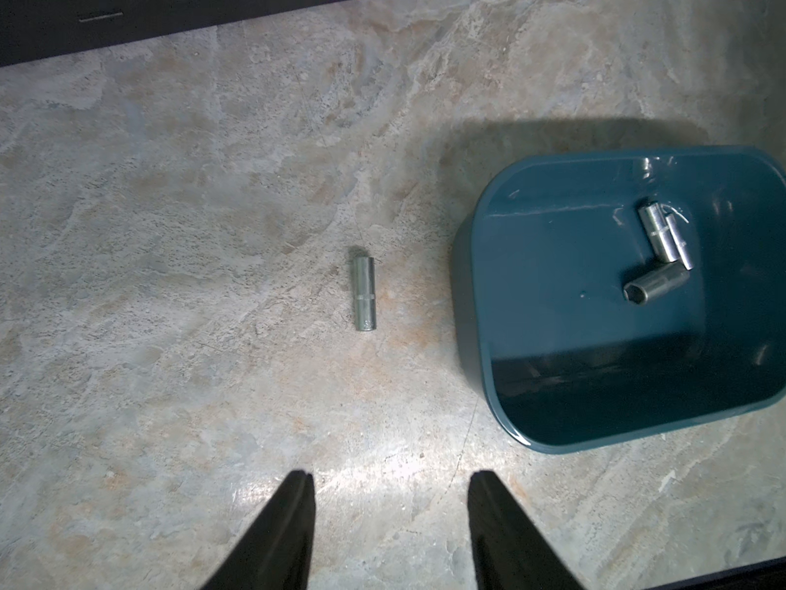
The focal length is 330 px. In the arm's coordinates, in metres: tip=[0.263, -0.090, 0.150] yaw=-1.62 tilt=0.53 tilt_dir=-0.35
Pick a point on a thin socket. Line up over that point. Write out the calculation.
Thin socket: at (363, 265)
Spot straight below the gripper: (357, 383)
Gap right in the image ≈ 0.003 m
Gap up in the image ≈ 0.077 m
Image right, in the arm's axes = (cos(yaw), sin(yaw)) = (cos(-1.62), sin(-1.62)) = (-0.049, -0.999)
Image up, in the arm's axes = (-sin(yaw), cos(yaw)) = (0.999, -0.049)
Move = gap right × image right + gap up × image up = 0.003 × (-0.049, -0.999) + 0.077 × (0.999, -0.049) = (0.077, -0.007) m
Goal = tip + move = (0.263, -0.090) + (0.077, -0.007) = (0.340, -0.097) m
Length of the move = √(0.077² + (-0.007)²) = 0.077 m
Lined up to begin with (within 0.02 m)? 0.077 ≥ 0.02, so no
